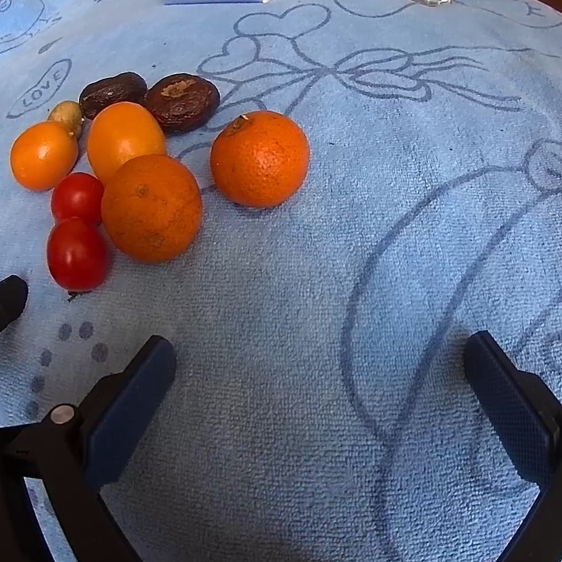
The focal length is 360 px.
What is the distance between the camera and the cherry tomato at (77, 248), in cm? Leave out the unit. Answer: 10.7
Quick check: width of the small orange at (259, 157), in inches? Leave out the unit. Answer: 1.5
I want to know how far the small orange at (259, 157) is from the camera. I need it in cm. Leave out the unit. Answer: 12.0
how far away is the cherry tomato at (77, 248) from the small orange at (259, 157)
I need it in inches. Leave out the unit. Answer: 3.0
